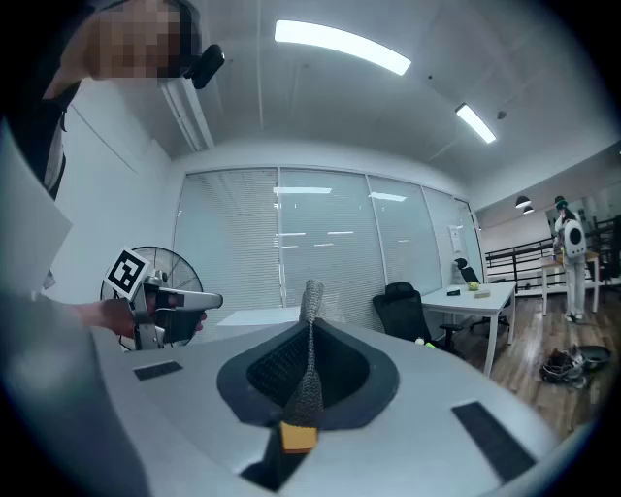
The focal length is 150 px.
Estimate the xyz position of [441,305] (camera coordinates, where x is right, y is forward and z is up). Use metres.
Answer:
(1.218, 1.048, -0.529)

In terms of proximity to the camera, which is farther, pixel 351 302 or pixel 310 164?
pixel 310 164

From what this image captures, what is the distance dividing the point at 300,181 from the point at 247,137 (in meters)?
0.924

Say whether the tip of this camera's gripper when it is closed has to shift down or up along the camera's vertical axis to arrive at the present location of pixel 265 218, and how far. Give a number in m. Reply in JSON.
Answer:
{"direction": "up", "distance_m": 0.338}

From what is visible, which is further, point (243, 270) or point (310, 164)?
point (310, 164)

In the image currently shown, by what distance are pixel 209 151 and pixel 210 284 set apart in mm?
1525

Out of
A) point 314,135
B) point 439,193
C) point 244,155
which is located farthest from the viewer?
point 439,193

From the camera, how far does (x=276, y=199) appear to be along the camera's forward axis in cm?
141.0

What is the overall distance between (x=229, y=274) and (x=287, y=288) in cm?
53.6

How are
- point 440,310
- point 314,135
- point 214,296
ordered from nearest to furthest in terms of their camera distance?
point 214,296 → point 440,310 → point 314,135

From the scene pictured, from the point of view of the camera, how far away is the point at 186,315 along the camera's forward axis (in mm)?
188

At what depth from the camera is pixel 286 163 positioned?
1507 millimetres

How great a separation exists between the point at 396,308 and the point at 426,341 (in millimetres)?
424

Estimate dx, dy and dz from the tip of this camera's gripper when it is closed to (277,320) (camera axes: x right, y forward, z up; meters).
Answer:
(-0.139, 0.487, -0.262)

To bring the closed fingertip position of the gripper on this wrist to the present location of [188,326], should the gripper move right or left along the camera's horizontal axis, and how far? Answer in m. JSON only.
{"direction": "left", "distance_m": 0.203}

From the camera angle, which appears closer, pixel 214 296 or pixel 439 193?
pixel 214 296

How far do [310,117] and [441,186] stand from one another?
2576mm

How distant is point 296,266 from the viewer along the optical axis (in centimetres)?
132.7

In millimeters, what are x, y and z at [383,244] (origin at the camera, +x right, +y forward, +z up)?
(818, 1559, 51)

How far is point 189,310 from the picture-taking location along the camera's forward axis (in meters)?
0.175

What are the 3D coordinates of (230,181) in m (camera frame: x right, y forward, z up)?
(-0.852, 1.349, 0.712)

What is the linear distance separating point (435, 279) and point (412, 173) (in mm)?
1672

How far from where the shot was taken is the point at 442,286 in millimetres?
1637

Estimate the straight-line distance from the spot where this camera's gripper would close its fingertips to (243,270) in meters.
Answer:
1.272

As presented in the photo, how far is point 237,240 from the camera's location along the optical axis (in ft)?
4.136

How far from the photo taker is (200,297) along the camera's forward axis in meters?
0.191

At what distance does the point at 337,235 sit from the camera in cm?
146.6
